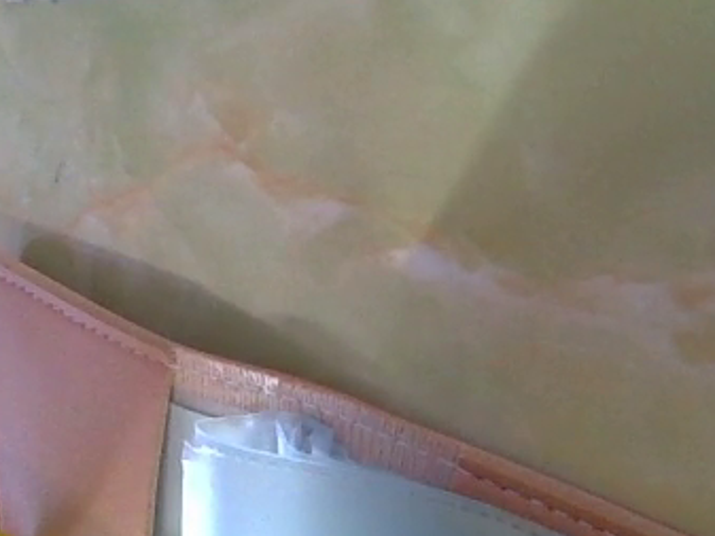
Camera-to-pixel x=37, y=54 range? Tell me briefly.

The image puts pixel x=37, y=54 at a depth of 14.0 centimeters.

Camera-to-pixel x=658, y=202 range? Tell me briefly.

The image puts pixel x=658, y=202 at a depth of 8.1 centimeters.

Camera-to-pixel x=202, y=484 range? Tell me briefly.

The image puts pixel x=202, y=484 at a depth of 11.9 centimeters.

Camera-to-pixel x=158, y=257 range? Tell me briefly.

The image puts pixel x=158, y=257 at a depth of 12.9 centimeters.

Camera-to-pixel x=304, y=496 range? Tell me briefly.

The image puts pixel x=304, y=496 at a depth of 10.7 centimeters.

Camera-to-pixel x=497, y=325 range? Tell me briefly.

The image puts pixel x=497, y=325 at a depth of 9.4 centimeters.

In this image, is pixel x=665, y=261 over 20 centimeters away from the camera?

no

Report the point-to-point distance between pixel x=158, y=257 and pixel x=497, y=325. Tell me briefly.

As the crow flies, pixel x=158, y=257 to pixel x=497, y=325 is 5.9 centimeters.

